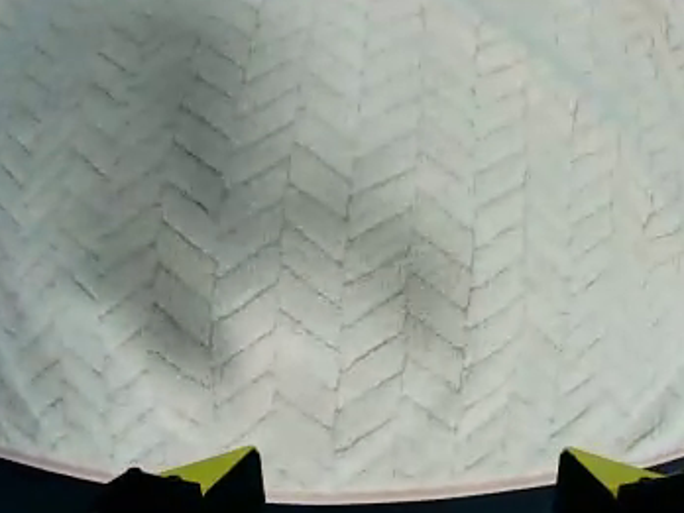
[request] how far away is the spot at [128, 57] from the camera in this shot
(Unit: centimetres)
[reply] 17cm
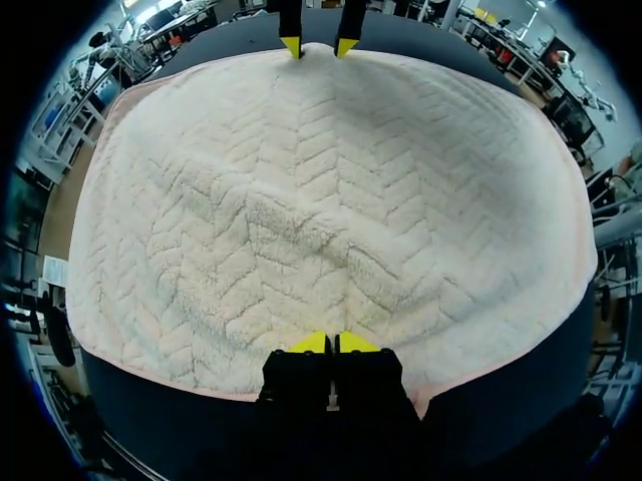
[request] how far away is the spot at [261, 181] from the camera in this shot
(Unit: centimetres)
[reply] 12cm
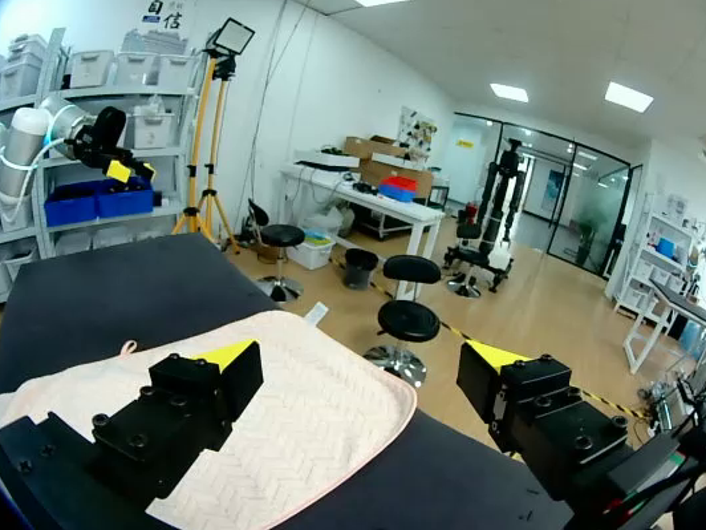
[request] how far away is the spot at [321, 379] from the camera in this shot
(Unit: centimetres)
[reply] 42cm
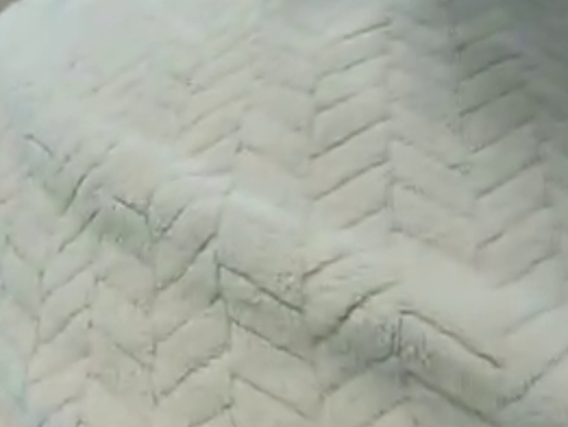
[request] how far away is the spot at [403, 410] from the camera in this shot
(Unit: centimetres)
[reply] 11cm
